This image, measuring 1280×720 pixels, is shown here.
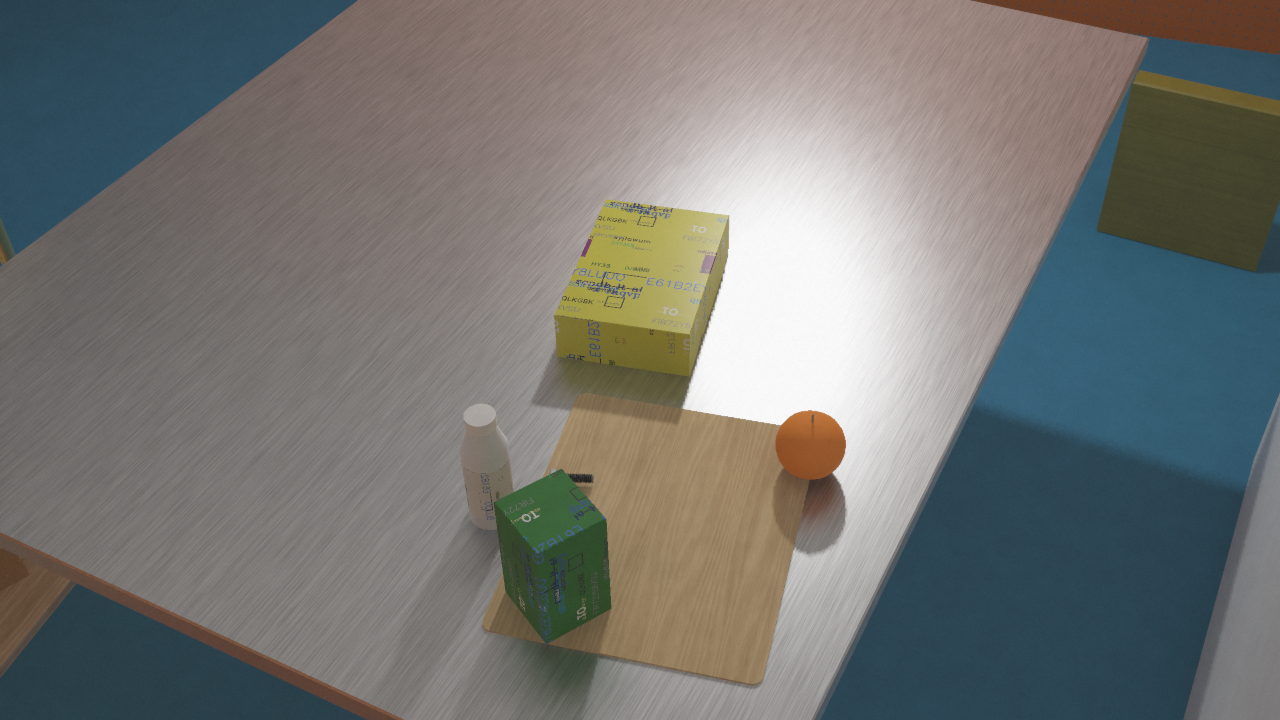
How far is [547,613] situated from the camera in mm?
1240

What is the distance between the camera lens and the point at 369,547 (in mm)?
1359

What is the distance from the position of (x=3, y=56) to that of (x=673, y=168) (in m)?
2.40

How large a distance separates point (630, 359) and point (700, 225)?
0.20 m

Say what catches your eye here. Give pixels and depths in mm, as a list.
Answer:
- bottle [484,464]: 1310 mm

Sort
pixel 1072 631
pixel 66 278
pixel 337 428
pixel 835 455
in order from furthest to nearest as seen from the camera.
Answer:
pixel 1072 631 > pixel 66 278 > pixel 337 428 > pixel 835 455

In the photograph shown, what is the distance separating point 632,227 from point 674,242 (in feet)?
0.18

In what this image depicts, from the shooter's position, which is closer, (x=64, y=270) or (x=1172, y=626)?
(x=64, y=270)

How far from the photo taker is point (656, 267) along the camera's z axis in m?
1.57

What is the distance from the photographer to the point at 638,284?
1550 millimetres

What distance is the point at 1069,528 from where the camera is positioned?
231.2cm

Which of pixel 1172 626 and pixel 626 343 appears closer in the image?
pixel 626 343

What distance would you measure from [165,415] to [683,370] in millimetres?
553

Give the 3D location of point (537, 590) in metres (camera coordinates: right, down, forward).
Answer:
(-0.089, 0.199, 1.222)

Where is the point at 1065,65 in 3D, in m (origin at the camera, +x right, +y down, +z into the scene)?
(0.598, -0.414, 1.987)

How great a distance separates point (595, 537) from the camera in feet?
3.99

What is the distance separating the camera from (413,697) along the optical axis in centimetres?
123.1

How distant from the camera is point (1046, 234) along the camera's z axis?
1.70 meters
